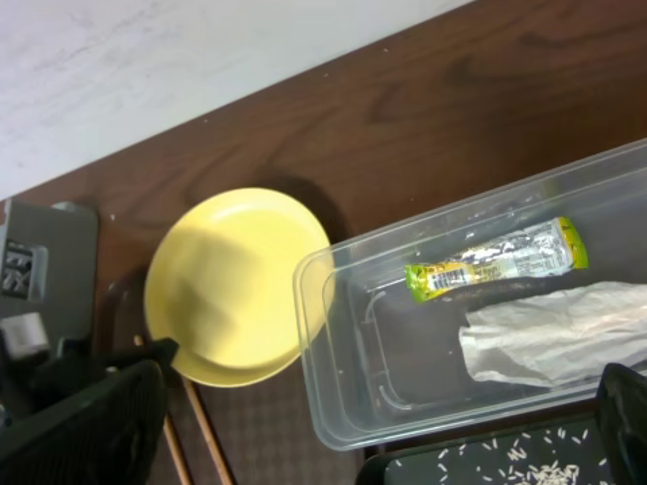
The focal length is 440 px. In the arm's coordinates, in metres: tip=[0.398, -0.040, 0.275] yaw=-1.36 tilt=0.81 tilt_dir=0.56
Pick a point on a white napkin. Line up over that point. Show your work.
White napkin: pixel (542, 341)
Going straight down, the gripper lands at: (495, 391)
Gap right in the image: about 0.038 m
Gap up in the image: about 0.036 m
Image right, in the arm's axes = (cos(yaw), sin(yaw)) = (cos(-1.36), sin(-1.36)) = (0.209, -0.978)
Image up, in the arm's axes = (-sin(yaw), cos(yaw)) = (0.978, 0.209)
Move = gap right * image right + gap up * image up = 0.038 * (0.209, -0.978) + 0.036 * (0.978, 0.209) = (0.043, -0.030) m
Target = tip + move = (0.398, -0.040) + (0.043, -0.030) = (0.441, -0.070) m
Length of the move = sqrt(0.043^2 + (-0.030)^2) = 0.052 m
Lined up already (within 0.02 m)? 0.052 >= 0.02, so no
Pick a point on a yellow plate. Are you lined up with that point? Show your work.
Yellow plate: pixel (233, 248)
Going straight down, the gripper lands at: (495, 391)
Gap right in the image: about -0.256 m
Gap up in the image: about 0.141 m
Image right, in the arm's axes = (cos(yaw), sin(yaw)) = (cos(-1.36), sin(-1.36)) = (0.209, -0.978)
Image up, in the arm's axes = (-sin(yaw), cos(yaw)) = (0.978, 0.209)
Move = gap right * image right + gap up * image up = -0.256 * (0.209, -0.978) + 0.141 * (0.978, 0.209) = (0.084, 0.280) m
Target = tip + move = (0.398, -0.040) + (0.084, 0.280) = (0.482, 0.240) m
Length of the move = sqrt(0.084^2 + 0.280^2) = 0.292 m
Lined up (within 0.02 m)? 0.292 >= 0.02, so no
